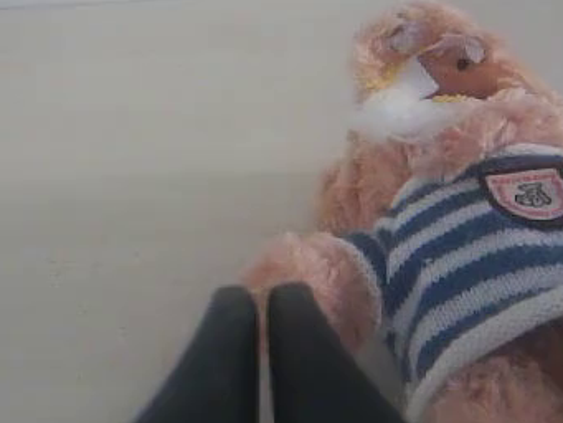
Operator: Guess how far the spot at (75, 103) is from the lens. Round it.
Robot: around 21 inches
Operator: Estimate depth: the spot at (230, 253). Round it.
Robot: around 16 inches
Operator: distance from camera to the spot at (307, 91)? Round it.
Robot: around 20 inches
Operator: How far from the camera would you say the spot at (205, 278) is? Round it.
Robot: around 15 inches
